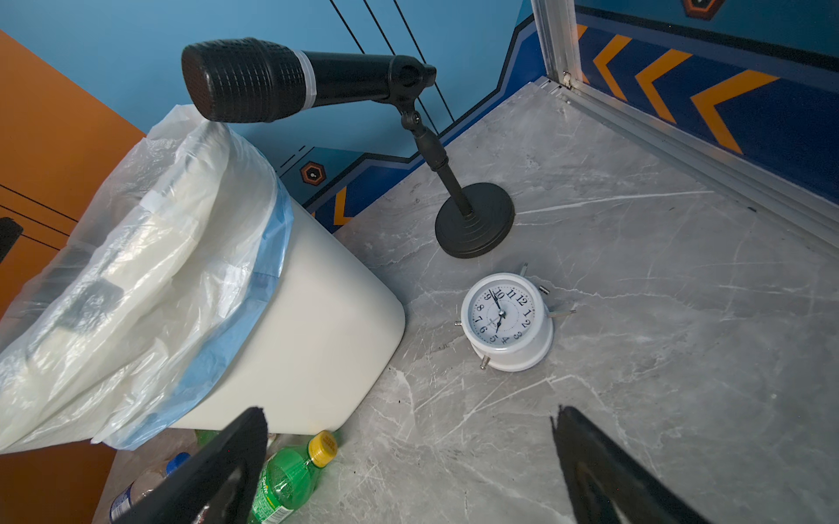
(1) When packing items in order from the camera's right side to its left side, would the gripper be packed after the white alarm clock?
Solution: yes
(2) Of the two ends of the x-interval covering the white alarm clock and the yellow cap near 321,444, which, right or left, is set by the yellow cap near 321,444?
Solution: left
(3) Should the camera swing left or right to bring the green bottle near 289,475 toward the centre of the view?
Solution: left
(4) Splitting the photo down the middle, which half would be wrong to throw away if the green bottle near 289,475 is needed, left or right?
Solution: left
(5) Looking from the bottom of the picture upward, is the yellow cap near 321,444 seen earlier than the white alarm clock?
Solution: yes
